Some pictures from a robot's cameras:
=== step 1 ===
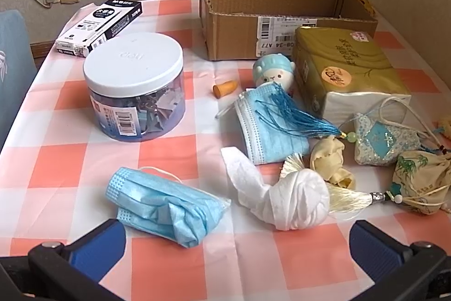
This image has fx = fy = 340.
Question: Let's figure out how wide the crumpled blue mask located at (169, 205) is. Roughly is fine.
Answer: approx. 4 centimetres

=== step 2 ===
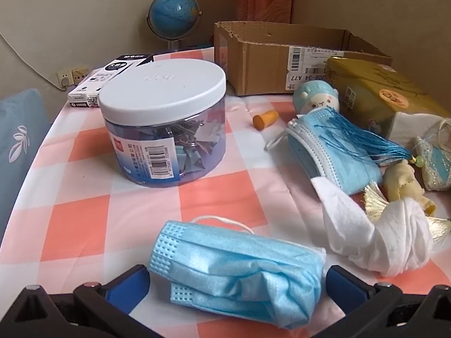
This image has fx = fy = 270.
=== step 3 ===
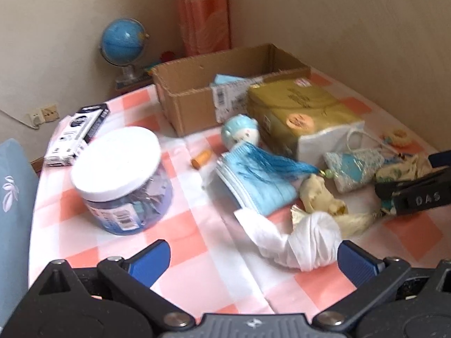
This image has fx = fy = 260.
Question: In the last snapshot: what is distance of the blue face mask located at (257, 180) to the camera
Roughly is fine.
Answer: approx. 26 centimetres

